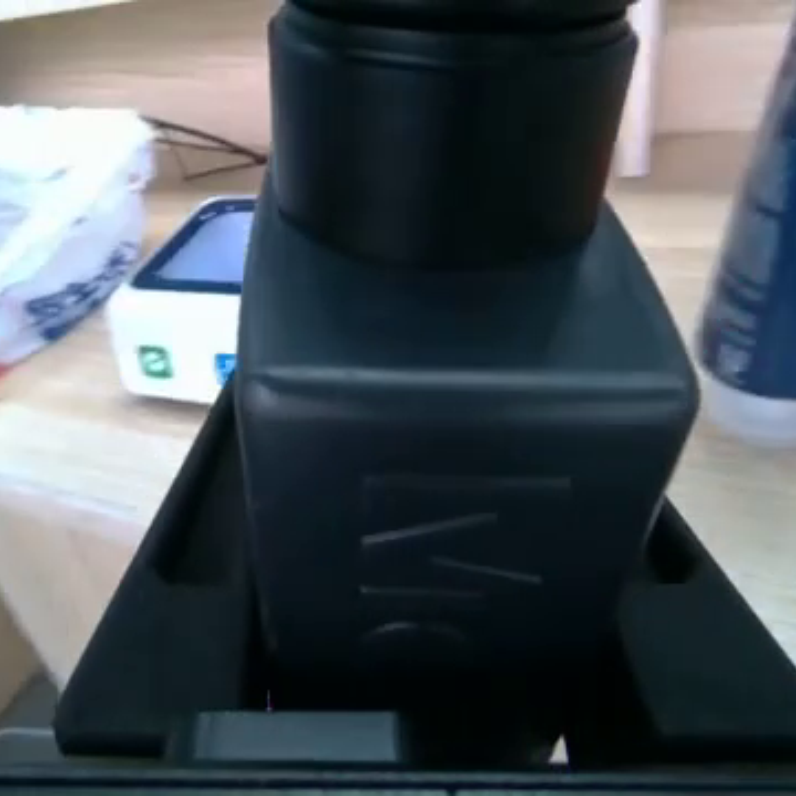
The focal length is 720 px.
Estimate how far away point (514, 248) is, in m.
0.06
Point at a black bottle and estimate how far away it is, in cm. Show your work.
Pixel: (469, 388)
Edges: (239, 353), (686, 353)
Span in the image = 686 − 239 = 447 px
True span ≈ 3.7 cm
Distance = focal length × true span / span in the image = 720 × 3.7 / 447 = 6.0 cm
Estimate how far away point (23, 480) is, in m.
0.34
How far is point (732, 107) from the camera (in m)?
0.53
